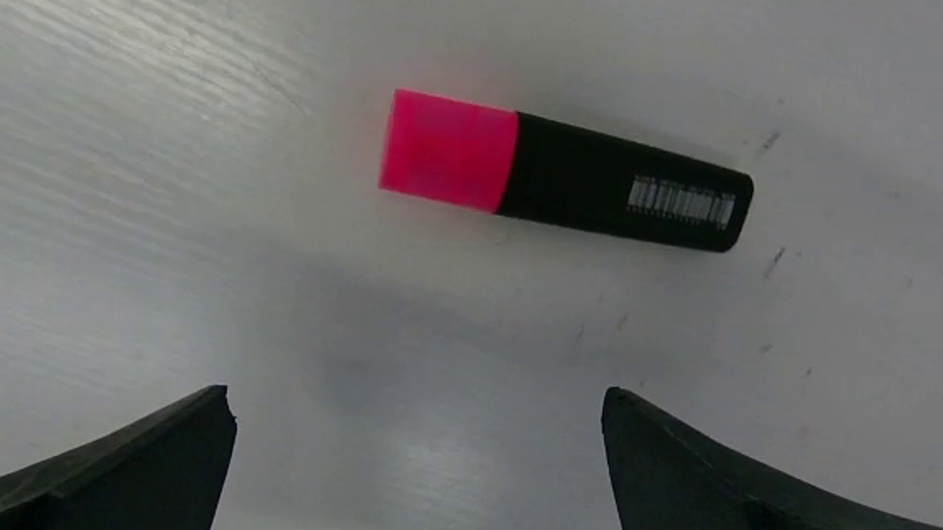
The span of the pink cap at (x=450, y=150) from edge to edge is 3 centimetres.
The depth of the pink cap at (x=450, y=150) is 16 centimetres.
